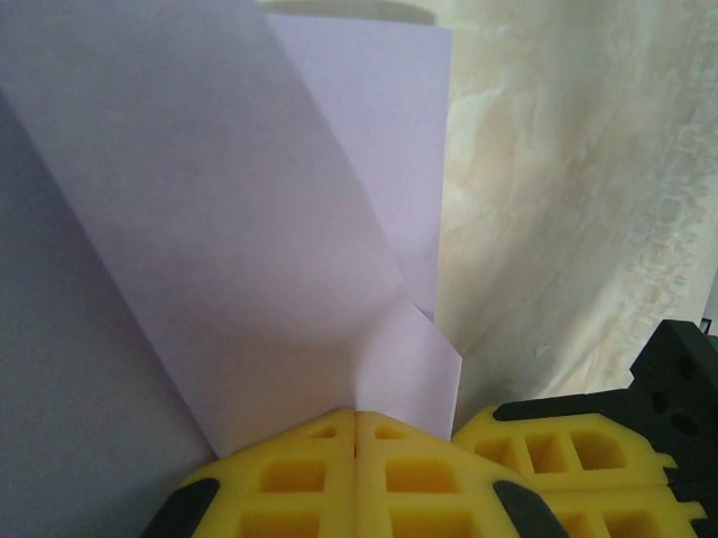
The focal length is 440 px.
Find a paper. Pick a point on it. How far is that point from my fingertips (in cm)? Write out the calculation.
Where the fingertips would meet: pixel (355, 433), depth ≈ 9.4 cm
Paper: pixel (185, 142), depth ≈ 5.6 cm
Ahead = object depth - fingertip depth = 5.6 - 9.4 = -3.8 cm
Right of the fingertips ≈ -2.2 cm
Down from the fingertips ≈ -5.1 cm
Straight-line distance = √(ahead² + right² + down²) = √((-3.8)² + (-2.2)² + (-5.1)²) = 6.7 cm
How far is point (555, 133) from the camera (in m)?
0.13
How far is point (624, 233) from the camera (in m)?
0.20
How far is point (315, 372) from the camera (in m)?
0.08
